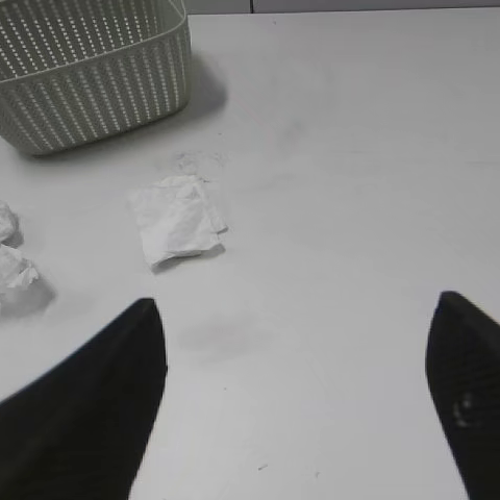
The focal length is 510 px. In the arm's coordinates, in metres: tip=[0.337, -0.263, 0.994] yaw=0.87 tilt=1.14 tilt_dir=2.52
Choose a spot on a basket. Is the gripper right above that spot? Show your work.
Basket: pixel (68, 73)
Spot straight below the gripper: below the picture
Gap right in the picture ≈ -0.203 m
Gap up in the picture ≈ 0.318 m
Picture right, in the arm's axes = (cos(yaw), sin(yaw)) = (cos(0.87), sin(0.87)) = (0.645, 0.764)
Picture up, in the arm's axes = (-sin(yaw), cos(yaw)) = (-0.764, 0.645)
Move = gap right * picture right + gap up * picture up = -0.203 * (0.645, 0.764) + 0.318 * (-0.764, 0.645) = (-0.374, 0.050) m
Target = tip + move = (0.337, -0.263) + (-0.374, 0.050) = (-0.037, -0.213) m
Length of the move = sqrt((-0.374)^2 + 0.050^2) = 0.377 m
Lined up (within 0.02 m)? 0.377 >= 0.02, so no
